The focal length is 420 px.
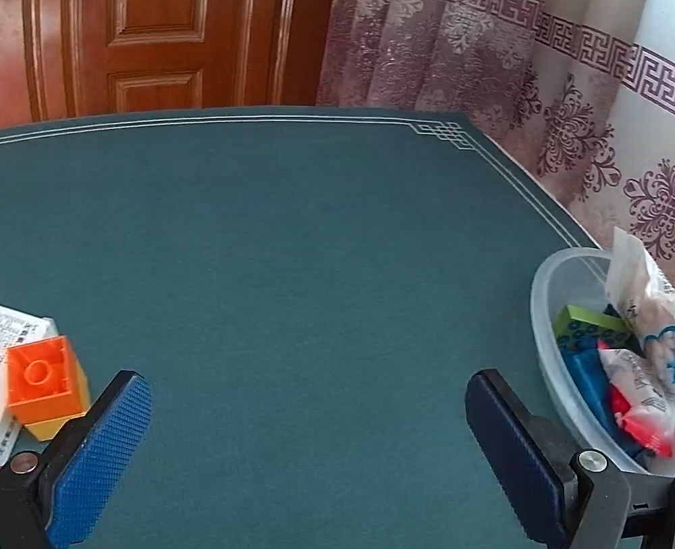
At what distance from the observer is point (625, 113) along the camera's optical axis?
1.087 ft

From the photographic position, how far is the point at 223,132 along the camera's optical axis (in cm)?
39.7

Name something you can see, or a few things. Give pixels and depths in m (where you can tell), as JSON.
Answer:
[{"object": "green table cloth", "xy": [281, 255], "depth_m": 0.285}, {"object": "white-and-blue snack packet", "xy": [659, 323], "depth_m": 0.196}, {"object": "green block", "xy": [585, 323], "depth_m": 0.248}, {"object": "orange block", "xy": [42, 380], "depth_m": 0.145}, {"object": "clear plastic bowl", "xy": [545, 296]}]

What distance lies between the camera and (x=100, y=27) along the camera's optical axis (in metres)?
0.572

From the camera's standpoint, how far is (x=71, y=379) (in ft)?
0.474

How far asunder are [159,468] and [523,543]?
184mm

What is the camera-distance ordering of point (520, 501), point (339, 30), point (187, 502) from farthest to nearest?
point (339, 30)
point (187, 502)
point (520, 501)

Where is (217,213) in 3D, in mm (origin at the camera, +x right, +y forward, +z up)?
(-91, 304, 46)

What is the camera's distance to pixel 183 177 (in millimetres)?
329

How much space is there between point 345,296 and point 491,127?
1.423 ft

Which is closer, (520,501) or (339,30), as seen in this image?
(520,501)

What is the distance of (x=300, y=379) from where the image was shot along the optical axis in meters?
0.219

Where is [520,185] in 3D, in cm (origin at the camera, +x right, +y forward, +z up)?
(21.2, 44.0, 10.0)

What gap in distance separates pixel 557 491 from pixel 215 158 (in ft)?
1.195

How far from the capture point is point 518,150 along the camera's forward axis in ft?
1.871

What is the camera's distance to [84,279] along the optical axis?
0.763 feet

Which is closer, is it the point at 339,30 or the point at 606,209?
the point at 606,209

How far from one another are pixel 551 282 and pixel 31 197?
1.366 ft
